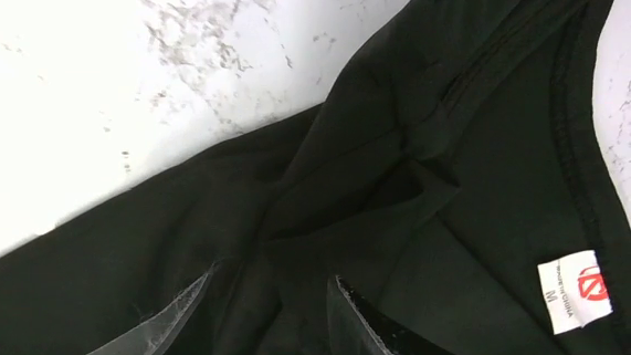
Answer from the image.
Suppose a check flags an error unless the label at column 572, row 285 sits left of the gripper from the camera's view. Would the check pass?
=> No
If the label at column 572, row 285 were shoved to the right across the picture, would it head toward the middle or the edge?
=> The edge
